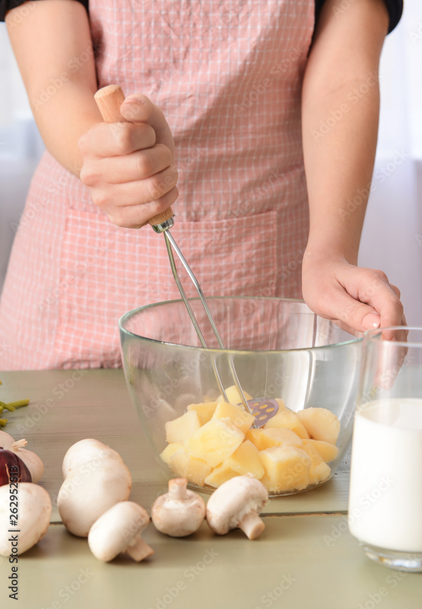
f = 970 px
Can you estimate how wide the chunk of boiled potato near (215, 441) actually is (centimetres)?
4.5
How wide is the glass mixing bowl near (261, 371), so I know how far to open the claw (centimetres)?
20.8
what is distance of the mushroom cap near (92, 493) to the camera
[centimetres]
75.4
